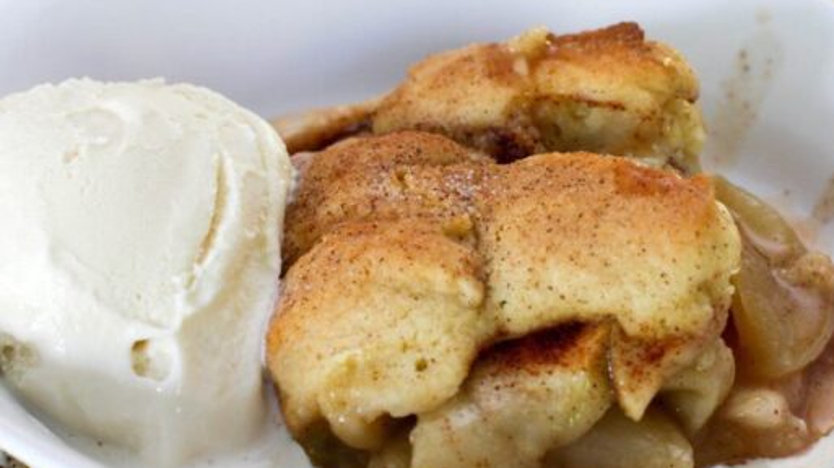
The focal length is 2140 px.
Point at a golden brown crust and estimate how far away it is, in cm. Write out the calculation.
Position in the image: (477, 268)
Endpoints: (278, 304), (734, 226)
Span in pixels = √((734 − 278)² + (304 − 226)²) = 463 px
True span ≈ 7.8 cm
Distance = focal length × true span / span in pixels = 2140 × 7.8 / 463 = 36.1 cm
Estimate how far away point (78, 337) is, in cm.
36.0
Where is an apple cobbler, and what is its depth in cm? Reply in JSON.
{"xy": [545, 293], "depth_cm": 35.9}
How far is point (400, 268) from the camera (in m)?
0.359
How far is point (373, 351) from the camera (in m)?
0.355
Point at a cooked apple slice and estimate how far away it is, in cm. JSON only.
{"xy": [508, 418], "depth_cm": 35.7}
